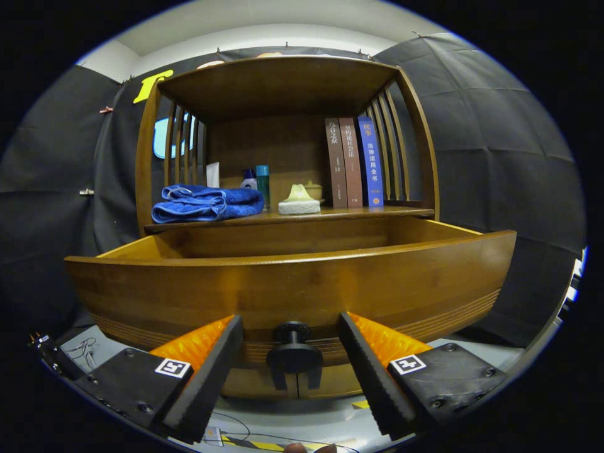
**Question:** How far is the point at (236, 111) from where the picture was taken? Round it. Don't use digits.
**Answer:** fifty-three centimetres

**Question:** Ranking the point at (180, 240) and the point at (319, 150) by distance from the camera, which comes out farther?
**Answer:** the point at (319, 150)

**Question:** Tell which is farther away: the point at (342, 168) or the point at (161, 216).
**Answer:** the point at (342, 168)

